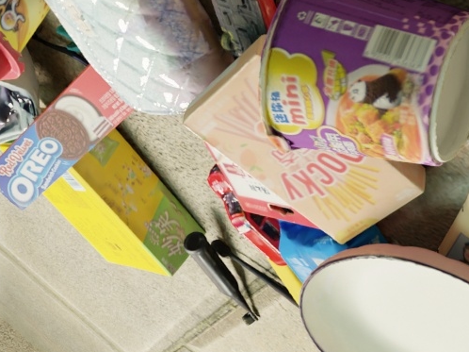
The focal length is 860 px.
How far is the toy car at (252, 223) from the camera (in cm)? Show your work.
Opposite edges: (213, 165), (286, 265)
Real size across the view ≈ 11.4 cm
Apparent size = sqrt((286 - 213)^2 + (265 - 165)^2) = 124 px
Depth = focal length * real size / apparent size = 860 * 11.4 / 124 = 79.1 cm
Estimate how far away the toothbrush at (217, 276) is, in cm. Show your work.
Opposite edges: (189, 234), (254, 322)
Real size across the view ≈ 12.8 cm
Apparent size = sqrt((254 - 189)^2 + (322 - 234)^2) = 109 px
Depth = focal length * real size / apparent size = 860 * 12.8 / 109 = 101.0 cm
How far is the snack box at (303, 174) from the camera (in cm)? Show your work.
Opposite edges: (219, 76), (390, 214)
Real size across the view ≈ 15.4 cm
Apparent size = sqrt((390 - 219)^2 + (214 - 76)^2) = 220 px
Depth = focal length * real size / apparent size = 860 * 15.4 / 220 = 60.2 cm
